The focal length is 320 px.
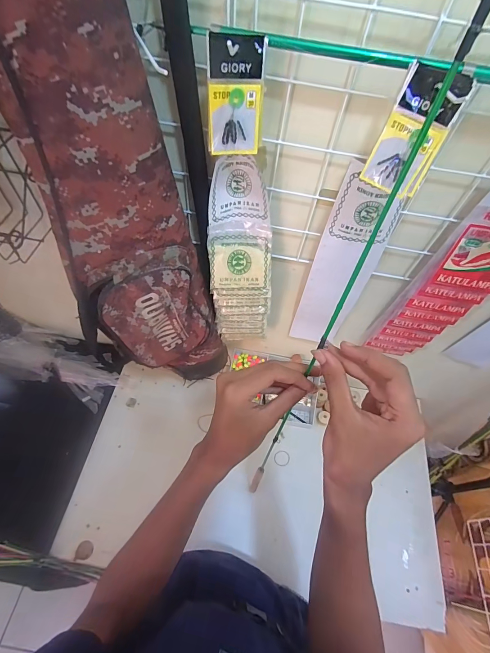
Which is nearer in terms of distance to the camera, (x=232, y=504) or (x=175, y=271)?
(x=175, y=271)

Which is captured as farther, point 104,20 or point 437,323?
point 437,323

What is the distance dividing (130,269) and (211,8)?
273mm

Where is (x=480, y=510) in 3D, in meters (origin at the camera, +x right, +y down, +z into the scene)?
(0.758, 0.596, 0.991)

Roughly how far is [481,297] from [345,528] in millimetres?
415

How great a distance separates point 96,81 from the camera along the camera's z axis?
282 millimetres

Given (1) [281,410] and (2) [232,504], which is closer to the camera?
(1) [281,410]

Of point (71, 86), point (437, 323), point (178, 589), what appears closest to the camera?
point (71, 86)

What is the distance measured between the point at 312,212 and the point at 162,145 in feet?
0.709

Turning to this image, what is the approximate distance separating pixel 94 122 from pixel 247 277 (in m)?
0.274

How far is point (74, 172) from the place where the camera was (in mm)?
330

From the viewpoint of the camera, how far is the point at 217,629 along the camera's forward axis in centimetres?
34.0

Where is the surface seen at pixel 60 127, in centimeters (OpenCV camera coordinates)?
(-16.8, -18.0, 29.9)

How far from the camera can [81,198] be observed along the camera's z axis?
351mm

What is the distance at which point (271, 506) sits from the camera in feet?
2.305

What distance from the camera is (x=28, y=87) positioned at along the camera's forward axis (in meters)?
0.275

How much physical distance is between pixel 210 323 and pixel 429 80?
0.419 metres

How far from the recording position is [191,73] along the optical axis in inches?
12.85

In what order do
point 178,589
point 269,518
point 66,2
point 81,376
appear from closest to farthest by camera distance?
1. point 66,2
2. point 178,589
3. point 269,518
4. point 81,376

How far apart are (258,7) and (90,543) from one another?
89.1 centimetres

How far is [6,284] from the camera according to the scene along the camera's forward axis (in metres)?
0.732

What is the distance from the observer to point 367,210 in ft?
1.343

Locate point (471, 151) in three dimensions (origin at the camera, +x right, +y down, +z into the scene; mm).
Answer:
(255, -195, 367)
